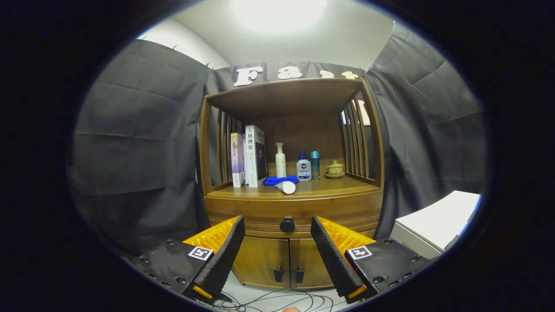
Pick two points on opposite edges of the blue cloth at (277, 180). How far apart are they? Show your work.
Physical size: about 13.4 cm
Endpoints: (264, 181), (298, 179)
Size in pixels = sqrt((298 - 264)^2 + (181 - 179)^2) = 34 px
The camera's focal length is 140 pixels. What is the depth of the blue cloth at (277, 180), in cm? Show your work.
Depth = focal length * physical size / size in pixels = 140 * 13.4 / 34 = 55.2 cm
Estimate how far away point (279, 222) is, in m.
0.362
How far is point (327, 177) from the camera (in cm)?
64.5
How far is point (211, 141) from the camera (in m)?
0.844
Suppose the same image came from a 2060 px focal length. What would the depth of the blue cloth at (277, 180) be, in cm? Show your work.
Depth = focal length * physical size / size in pixels = 2060 * 13.4 / 34 = 811.9 cm
